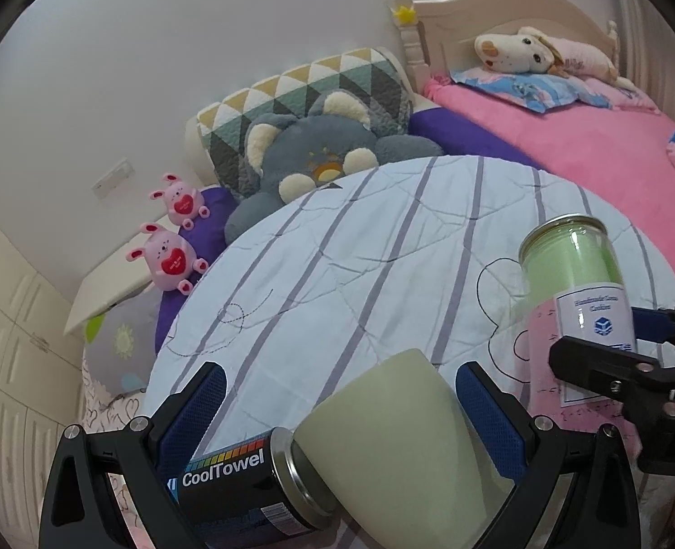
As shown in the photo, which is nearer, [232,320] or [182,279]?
[232,320]

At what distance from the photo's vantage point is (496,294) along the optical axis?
18.2 cm

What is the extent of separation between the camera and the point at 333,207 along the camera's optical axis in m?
0.296

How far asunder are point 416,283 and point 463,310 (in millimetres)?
42

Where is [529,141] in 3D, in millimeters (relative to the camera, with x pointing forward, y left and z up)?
(528, -488, 344)

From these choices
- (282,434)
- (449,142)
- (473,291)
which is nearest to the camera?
(282,434)

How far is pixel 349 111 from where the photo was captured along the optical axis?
2.238ft

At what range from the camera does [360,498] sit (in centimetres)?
8.5

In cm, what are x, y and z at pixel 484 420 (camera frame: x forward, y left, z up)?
(7.9, -5.2, -5.1)

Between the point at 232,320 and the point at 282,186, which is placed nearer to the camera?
the point at 232,320

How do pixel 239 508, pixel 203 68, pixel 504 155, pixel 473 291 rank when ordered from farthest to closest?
pixel 203 68
pixel 504 155
pixel 473 291
pixel 239 508

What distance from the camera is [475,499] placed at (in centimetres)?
7.1

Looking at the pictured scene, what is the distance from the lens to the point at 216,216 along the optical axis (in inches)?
26.96

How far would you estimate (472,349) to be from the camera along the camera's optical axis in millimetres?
165

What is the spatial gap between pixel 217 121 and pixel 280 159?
0.963ft

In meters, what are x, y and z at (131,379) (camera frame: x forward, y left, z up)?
(0.715, 0.708, -0.353)

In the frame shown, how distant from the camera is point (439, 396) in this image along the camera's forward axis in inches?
4.02

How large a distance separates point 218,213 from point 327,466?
0.726m

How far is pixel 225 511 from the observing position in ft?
0.290

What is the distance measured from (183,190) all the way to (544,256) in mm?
771

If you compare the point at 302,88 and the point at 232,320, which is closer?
the point at 232,320

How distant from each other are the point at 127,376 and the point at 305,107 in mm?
1054

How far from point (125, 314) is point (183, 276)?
0.498m
